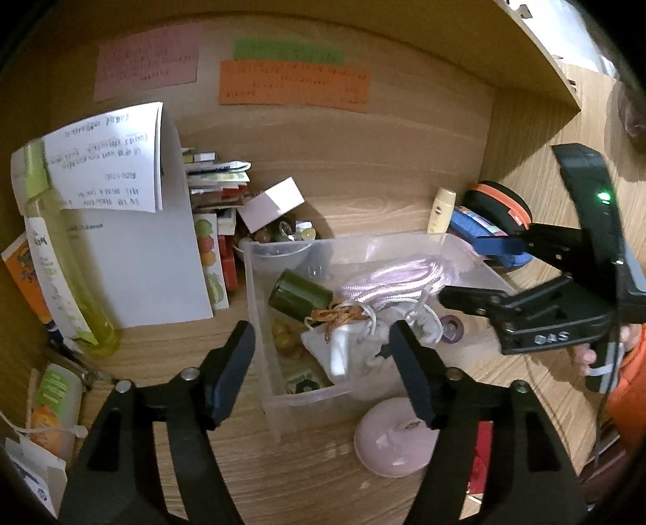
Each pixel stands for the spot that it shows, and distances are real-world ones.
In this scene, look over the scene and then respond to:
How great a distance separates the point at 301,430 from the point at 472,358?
0.521ft

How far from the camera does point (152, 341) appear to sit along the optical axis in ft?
0.666

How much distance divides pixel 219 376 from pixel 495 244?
0.237 metres

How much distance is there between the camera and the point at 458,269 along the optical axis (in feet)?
0.920

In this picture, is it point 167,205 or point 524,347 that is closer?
point 524,347

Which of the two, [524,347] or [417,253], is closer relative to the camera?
[524,347]

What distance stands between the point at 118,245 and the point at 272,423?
0.195 metres

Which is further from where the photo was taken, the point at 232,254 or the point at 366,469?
the point at 232,254

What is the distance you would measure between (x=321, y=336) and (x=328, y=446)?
0.091 m

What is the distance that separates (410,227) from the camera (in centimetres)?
45.7

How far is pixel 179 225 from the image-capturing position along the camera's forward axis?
0.596 feet

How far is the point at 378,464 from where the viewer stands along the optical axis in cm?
11.6

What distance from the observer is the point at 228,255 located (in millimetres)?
246

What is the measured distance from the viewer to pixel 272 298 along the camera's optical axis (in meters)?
0.221

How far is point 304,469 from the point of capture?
13.0cm

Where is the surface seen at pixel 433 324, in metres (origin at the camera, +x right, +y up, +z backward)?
(0.076, -0.043, -0.157)

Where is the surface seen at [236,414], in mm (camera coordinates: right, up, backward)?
(-68, -120, -160)
